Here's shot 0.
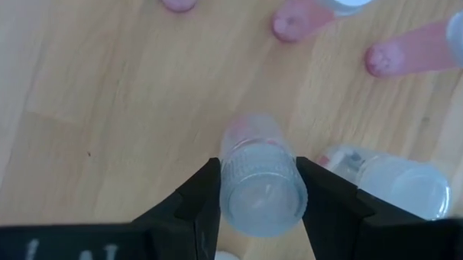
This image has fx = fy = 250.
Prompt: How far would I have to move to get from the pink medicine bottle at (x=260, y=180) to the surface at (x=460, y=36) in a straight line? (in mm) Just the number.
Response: 106

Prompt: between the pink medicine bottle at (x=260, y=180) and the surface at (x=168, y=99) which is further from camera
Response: surface at (x=168, y=99)

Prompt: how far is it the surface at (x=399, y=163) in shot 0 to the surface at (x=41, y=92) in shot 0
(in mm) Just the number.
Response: 220

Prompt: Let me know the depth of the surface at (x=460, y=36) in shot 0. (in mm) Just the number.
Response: 104

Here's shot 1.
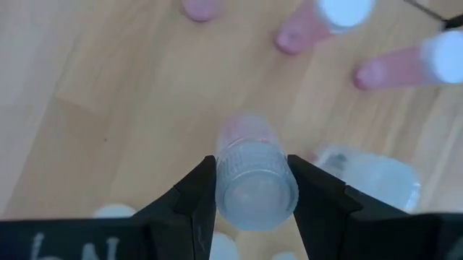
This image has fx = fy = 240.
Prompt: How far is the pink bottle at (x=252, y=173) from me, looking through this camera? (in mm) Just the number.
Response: 83

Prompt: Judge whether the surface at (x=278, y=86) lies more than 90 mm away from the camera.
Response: yes

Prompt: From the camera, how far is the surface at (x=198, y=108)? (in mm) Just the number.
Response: 161

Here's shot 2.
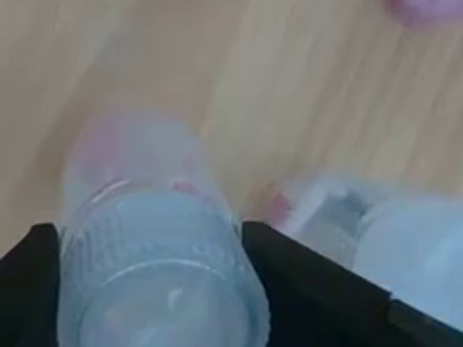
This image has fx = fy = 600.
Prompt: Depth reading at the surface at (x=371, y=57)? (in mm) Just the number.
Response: 187

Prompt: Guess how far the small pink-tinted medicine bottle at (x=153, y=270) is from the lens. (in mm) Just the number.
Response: 84

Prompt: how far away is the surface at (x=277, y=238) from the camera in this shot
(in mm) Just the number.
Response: 107

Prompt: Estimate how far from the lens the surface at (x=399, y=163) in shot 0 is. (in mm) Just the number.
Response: 110

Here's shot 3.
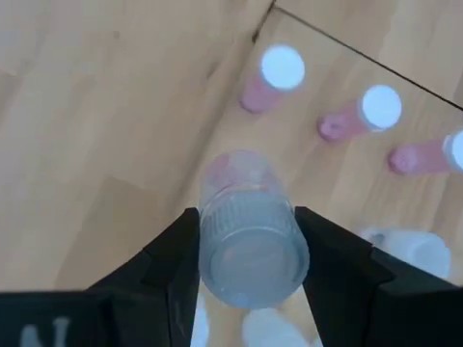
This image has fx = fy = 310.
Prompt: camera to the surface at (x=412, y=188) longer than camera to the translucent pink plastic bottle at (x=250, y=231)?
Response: yes

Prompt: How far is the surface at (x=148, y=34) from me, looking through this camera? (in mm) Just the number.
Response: 277

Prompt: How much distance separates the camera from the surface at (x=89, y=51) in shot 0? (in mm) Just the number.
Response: 174

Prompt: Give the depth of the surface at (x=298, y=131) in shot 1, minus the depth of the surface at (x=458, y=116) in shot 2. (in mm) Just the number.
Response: -28

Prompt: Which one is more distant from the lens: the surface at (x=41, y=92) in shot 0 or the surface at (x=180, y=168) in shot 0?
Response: surface at (x=41, y=92) in shot 0

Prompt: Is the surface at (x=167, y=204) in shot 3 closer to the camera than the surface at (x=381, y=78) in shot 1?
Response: no

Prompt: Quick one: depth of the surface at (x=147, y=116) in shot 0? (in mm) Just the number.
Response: 143

